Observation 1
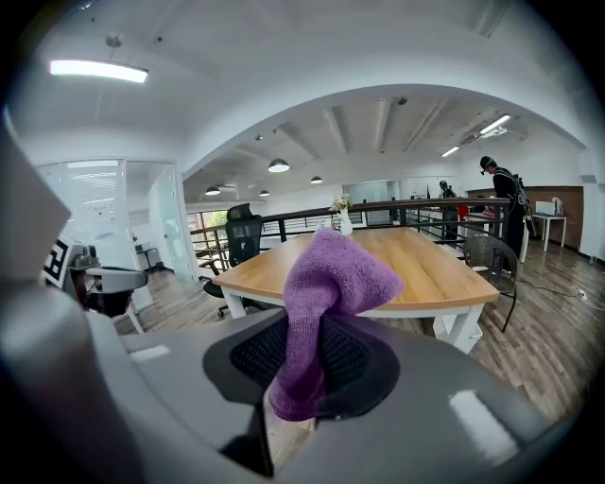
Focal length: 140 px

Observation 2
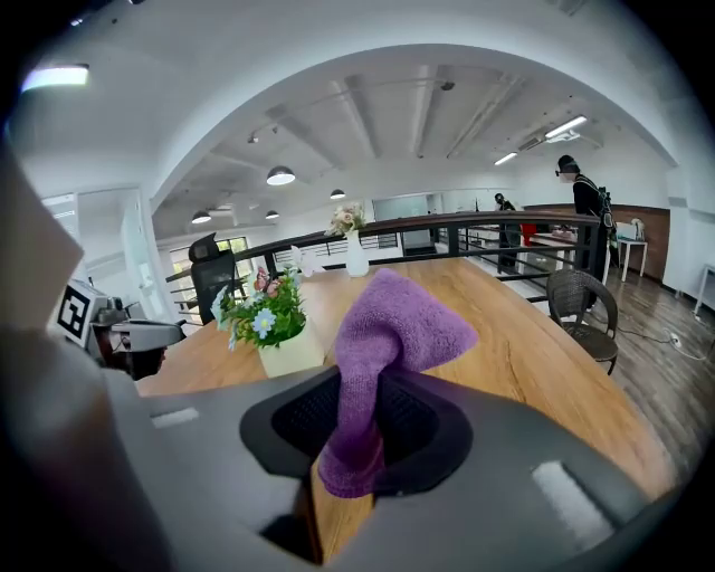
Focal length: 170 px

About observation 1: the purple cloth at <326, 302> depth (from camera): 9.3cm
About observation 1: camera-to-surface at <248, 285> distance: 48.0cm
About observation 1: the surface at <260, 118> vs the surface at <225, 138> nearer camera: the surface at <260, 118>
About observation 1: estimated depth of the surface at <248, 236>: 144.7cm
